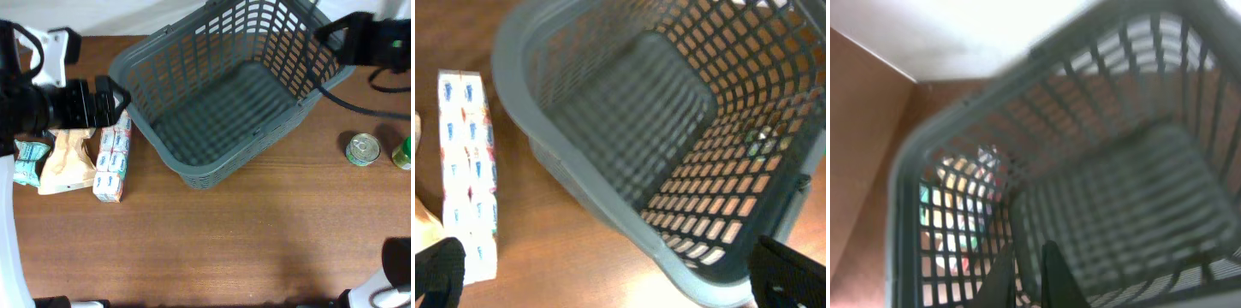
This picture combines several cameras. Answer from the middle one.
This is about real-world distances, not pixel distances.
pixel [722, 63] to pixel [704, 171] dist: 252mm
pixel [797, 87] range from camera: 456mm
pixel [795, 96] camera distance: 439mm
